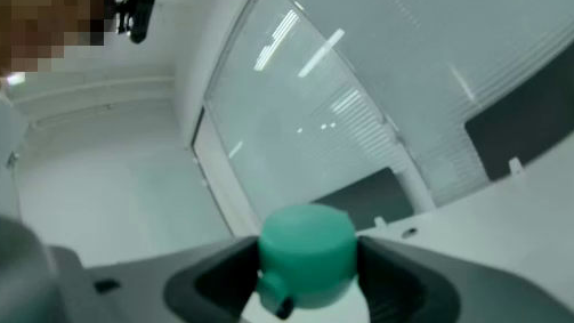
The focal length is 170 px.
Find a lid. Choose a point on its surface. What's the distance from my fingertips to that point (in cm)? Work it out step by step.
Where the fingertips would meet: at (294, 236), depth ≈ 10.7 cm
Lid: at (307, 226), depth ≈ 10.0 cm
Forward = object depth - fingertip depth = 10.0 - 10.7 = -0.7 cm
Right of the fingertips ≈ 0.8 cm
Down from the fingertips ≈ -1.0 cm
Distance = √(forward² + right² + down²) = √((-0.7)² + 0.8² + (-1.0)²) = 1.5 cm
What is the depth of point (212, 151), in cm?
189.9
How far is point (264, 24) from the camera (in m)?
0.933
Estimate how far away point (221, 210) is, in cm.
211.5
